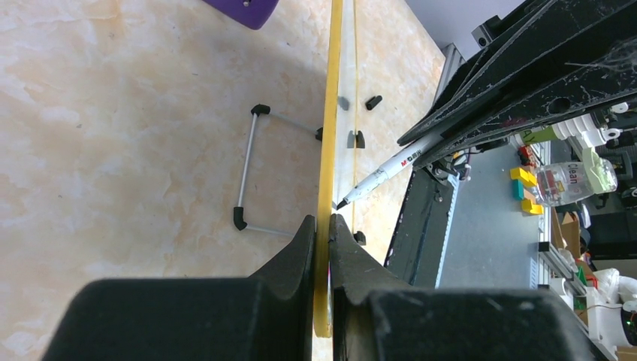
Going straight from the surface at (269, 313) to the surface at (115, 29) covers 387 mm.
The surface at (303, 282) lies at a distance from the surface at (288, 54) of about 436 mm.
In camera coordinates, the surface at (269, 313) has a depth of 35 mm.
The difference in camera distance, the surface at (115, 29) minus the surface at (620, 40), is 186 mm.
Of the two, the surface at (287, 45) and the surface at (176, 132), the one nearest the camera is the surface at (176, 132).
